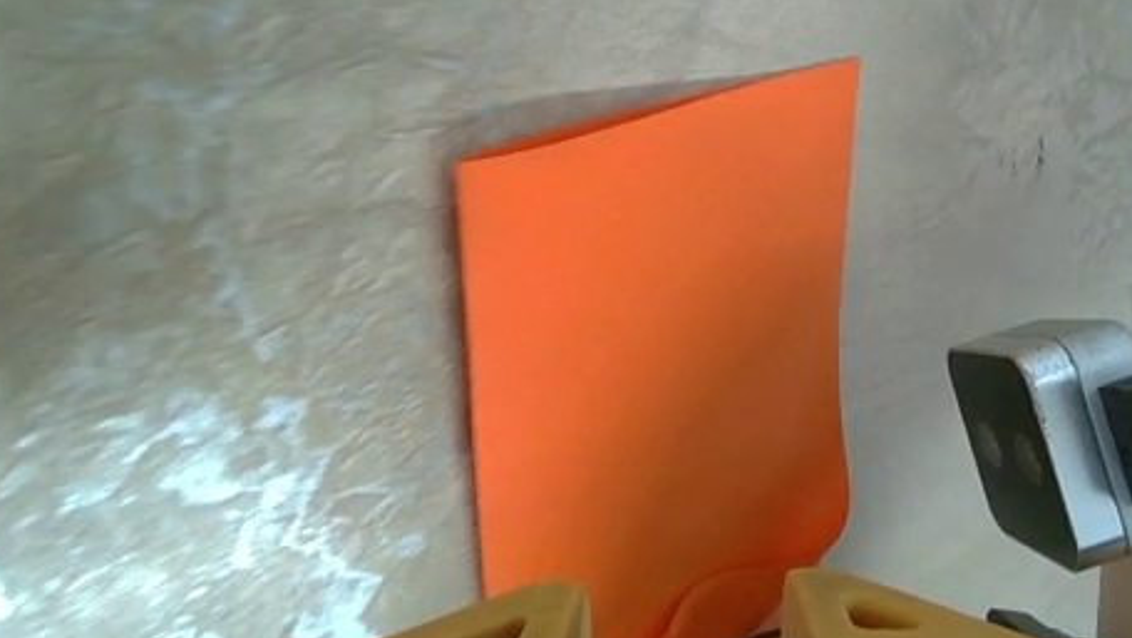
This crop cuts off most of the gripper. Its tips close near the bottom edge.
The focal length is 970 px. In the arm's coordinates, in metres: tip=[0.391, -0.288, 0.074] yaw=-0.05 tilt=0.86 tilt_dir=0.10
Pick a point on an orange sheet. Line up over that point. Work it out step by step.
Orange sheet: pixel (649, 254)
Where the gripper would land: (365, 425)
Error right in the image ~ 0.052 m
Error up in the image ~ 0.012 m
Image right, in the arm's axes = (cos(yaw), sin(yaw)) = (cos(-0.05), sin(-0.05)) = (0.999, -0.050)
Image up, in the arm's axes = (-sin(yaw), cos(yaw)) = (0.050, 0.999)
Move = error right * image right + error up * image up = 0.052 * (0.999, -0.050) + 0.012 * (0.050, 0.999) = (0.053, 0.009) m
Target = tip + move = (0.391, -0.288) + (0.053, 0.009) = (0.444, -0.279) m
Length of the move = sqrt(0.053**2 + 0.009**2) = 0.054 m
Lined up to begin with (within 0.02 m)? 0.054 >= 0.02, so no
